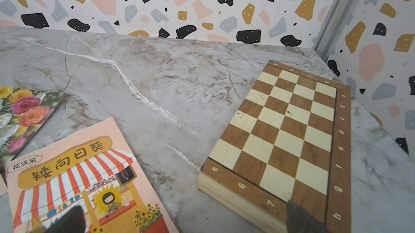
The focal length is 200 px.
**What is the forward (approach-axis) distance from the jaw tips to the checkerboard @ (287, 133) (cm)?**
13

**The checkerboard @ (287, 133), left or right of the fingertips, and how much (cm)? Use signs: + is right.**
11

